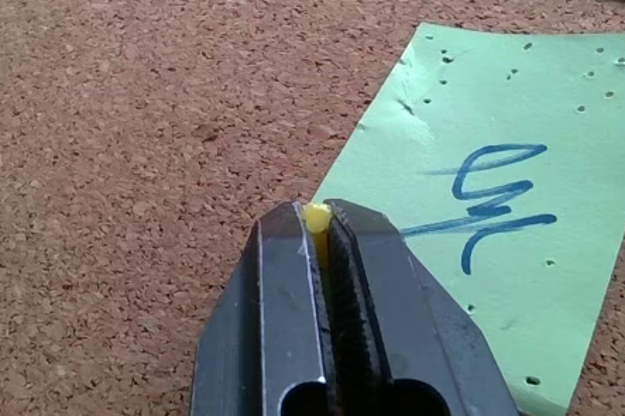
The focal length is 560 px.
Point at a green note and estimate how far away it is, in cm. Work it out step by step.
Location: (498, 144)
Opposite edges: (346, 146), (622, 231)
Span in pixels = √((622 - 346)² + (231 - 146)²) = 289 px
Actual span ≈ 5.4 cm
Distance = focal length · actual span / span in pixels = 560 · 5.4 / 289 = 10.5 cm
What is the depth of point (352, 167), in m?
0.116
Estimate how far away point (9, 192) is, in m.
0.123
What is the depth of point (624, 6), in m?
0.133
